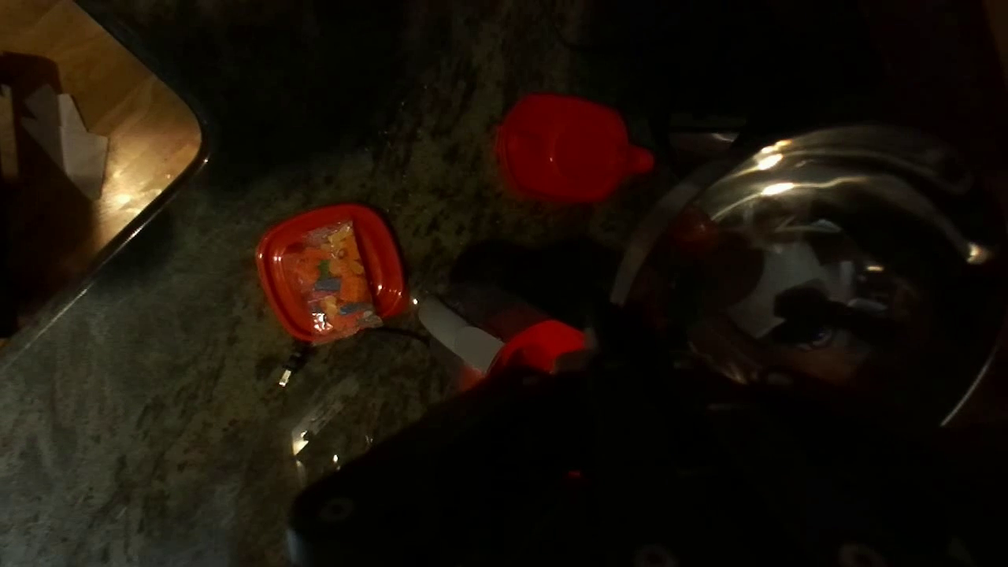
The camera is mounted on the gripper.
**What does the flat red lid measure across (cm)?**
around 13.7cm

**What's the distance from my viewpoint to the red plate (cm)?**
around 70.9cm

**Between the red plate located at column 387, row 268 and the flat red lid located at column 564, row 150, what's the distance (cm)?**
around 27.6cm

